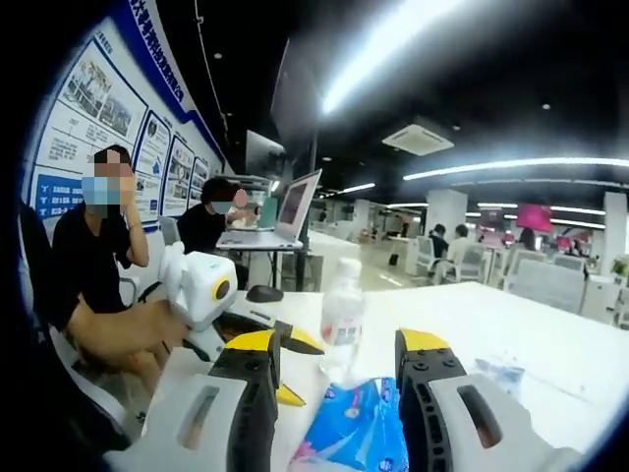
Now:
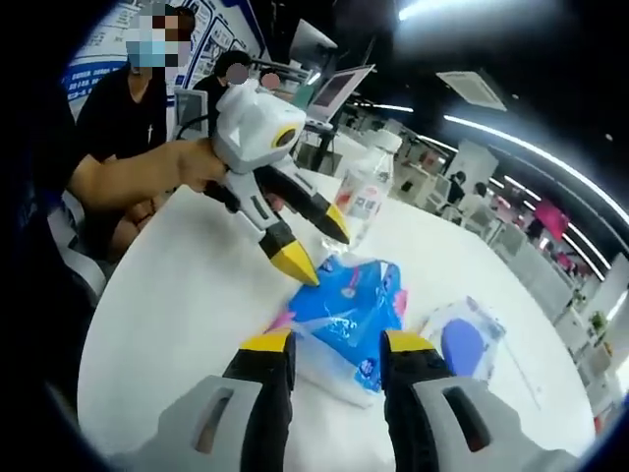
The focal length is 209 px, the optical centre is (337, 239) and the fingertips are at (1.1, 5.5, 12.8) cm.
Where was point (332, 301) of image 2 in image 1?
[340, 423]
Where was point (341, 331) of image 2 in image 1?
[354, 448]
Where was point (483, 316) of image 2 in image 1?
[495, 370]
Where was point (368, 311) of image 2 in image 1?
[370, 426]
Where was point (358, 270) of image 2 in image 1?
[358, 391]
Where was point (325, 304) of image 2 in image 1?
[337, 428]
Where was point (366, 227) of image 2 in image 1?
[356, 346]
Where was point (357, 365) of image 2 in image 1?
[372, 467]
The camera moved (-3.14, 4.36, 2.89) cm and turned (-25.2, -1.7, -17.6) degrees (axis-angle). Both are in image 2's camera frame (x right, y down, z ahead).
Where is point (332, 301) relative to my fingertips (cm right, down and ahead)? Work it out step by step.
Match in image 1: (340, 423)
Lens distortion: too large to triangulate
Depth ≈ 17.7 cm
Right of the camera ≈ -0.4 cm
Down from the camera ≈ 5.4 cm
Offset = (right, down, depth) − fingertips = (-0.4, 5.4, 17.7) − (1.1, 5.5, 12.8) = (-1.5, -0.1, 4.9) cm
Between the fingers? no
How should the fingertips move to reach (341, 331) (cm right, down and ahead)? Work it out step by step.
Match in image 1: (354, 448)
Lens distortion: too large to triangulate
Depth ≈ 13.9 cm
Right of the camera ≈ 0.3 cm
Down from the camera ≈ 6.6 cm
Offset = (right, down, depth) − fingertips = (0.3, 6.6, 13.9) − (1.1, 5.5, 12.8) = (-0.8, 1.1, 1.1) cm
Between the fingers? maybe
